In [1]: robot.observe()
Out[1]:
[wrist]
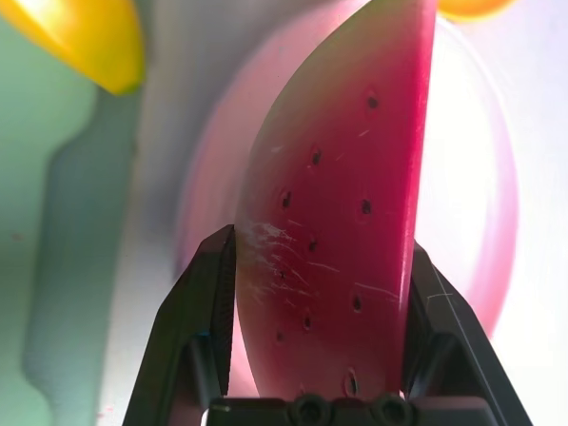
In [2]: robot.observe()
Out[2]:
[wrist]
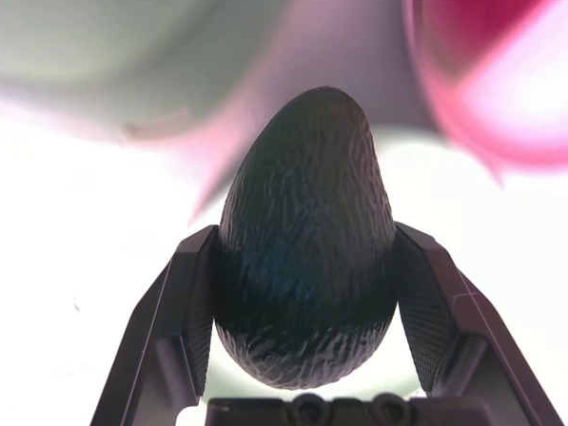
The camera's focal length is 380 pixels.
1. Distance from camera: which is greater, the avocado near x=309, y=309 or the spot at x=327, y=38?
the spot at x=327, y=38
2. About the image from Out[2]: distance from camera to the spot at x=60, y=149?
0.166 m
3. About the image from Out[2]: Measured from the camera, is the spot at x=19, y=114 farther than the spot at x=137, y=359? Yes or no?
yes
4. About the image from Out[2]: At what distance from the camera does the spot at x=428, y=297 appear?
0.092 m
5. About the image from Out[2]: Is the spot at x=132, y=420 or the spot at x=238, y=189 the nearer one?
the spot at x=132, y=420
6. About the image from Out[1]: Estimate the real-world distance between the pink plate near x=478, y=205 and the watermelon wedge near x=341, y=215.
0.162 m
